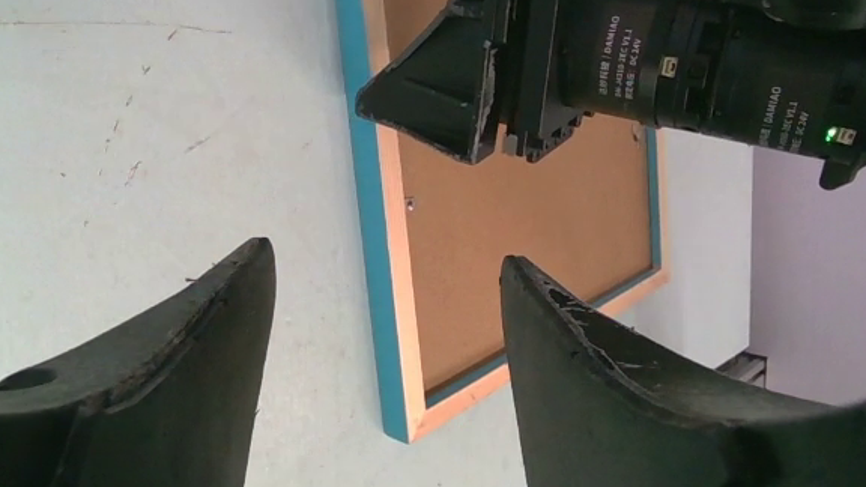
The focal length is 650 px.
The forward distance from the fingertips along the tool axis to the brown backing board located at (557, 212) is 20.6 centimeters.
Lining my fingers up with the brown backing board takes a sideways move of 12.0 centimeters right.
